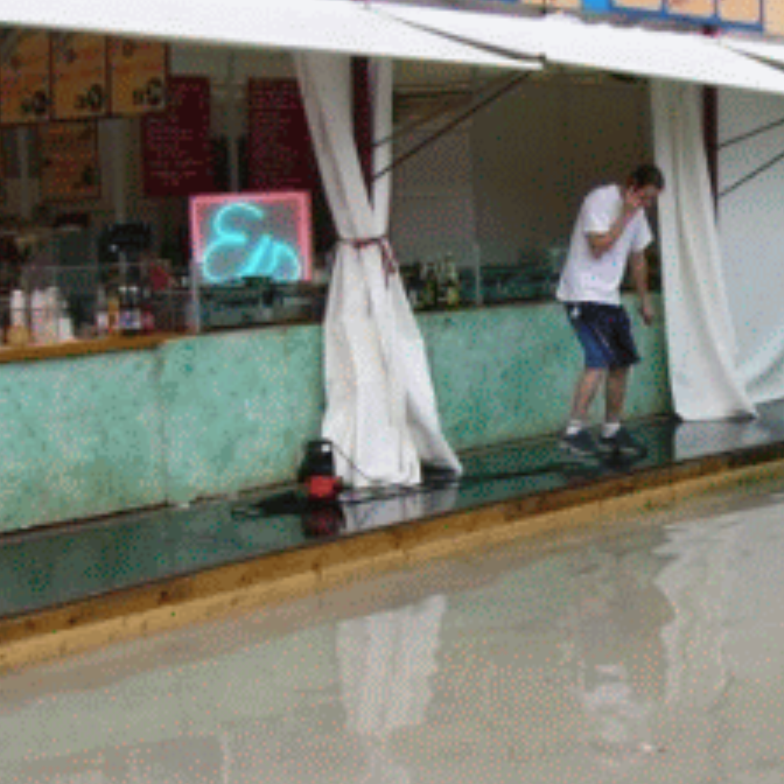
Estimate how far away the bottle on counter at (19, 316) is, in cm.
1092.2
